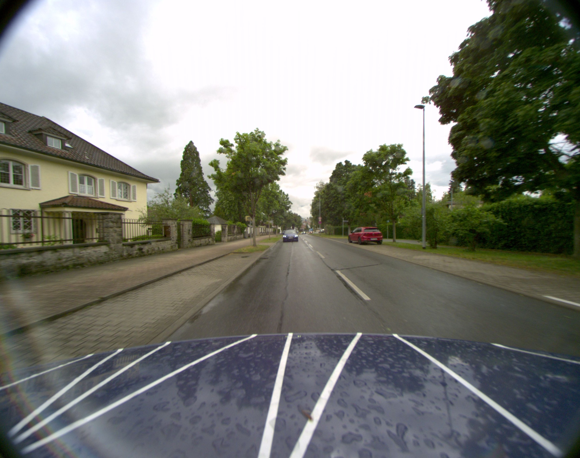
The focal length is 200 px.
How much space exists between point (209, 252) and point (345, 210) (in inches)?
893

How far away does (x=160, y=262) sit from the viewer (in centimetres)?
906

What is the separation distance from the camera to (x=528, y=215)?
1118cm

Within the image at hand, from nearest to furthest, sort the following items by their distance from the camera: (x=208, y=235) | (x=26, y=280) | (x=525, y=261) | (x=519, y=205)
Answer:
(x=26, y=280), (x=525, y=261), (x=519, y=205), (x=208, y=235)

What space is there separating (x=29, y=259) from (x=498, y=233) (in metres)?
21.8

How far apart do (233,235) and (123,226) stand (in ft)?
51.7

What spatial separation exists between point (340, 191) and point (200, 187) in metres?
36.2

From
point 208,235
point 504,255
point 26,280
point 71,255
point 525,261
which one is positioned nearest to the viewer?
point 26,280

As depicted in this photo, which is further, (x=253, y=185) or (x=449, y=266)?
(x=253, y=185)

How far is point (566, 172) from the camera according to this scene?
7.04 m

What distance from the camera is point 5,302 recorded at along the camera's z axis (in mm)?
4152

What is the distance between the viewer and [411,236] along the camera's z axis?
2985cm

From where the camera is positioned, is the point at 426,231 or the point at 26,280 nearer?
the point at 26,280

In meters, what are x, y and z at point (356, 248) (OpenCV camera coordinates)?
(4.62, 1.25, 14.46)

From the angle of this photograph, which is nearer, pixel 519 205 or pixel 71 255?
pixel 71 255

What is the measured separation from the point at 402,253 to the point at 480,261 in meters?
3.32

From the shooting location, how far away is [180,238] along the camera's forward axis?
14218 mm

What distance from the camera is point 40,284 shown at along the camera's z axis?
17.9 ft

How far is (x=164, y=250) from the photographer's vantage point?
38.2 feet

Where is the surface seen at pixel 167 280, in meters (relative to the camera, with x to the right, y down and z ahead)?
(-3.76, 1.48, 6.19)

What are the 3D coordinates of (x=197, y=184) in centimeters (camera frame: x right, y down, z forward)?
(-2374, -1168, 5134)

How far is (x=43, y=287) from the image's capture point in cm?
520

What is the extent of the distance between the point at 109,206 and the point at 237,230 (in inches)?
545
